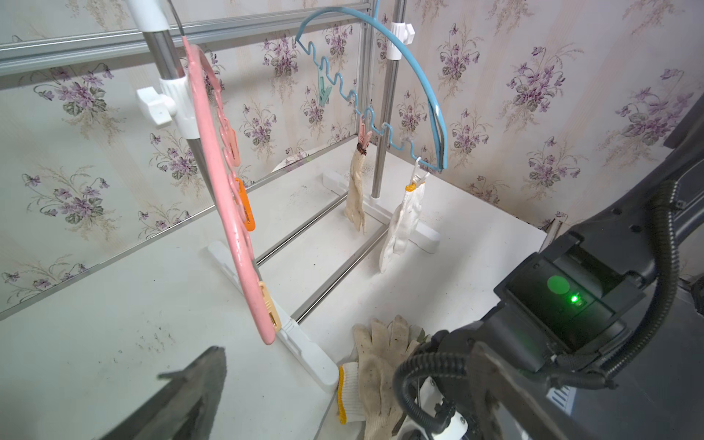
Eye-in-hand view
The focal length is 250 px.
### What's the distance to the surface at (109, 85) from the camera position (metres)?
around 0.47 m

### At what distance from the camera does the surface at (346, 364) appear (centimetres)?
around 43 cm

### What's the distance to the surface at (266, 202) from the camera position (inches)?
around 29 in

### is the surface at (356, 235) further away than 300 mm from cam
yes

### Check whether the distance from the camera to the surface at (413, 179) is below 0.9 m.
yes

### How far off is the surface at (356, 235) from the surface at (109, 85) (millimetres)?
around 580 mm

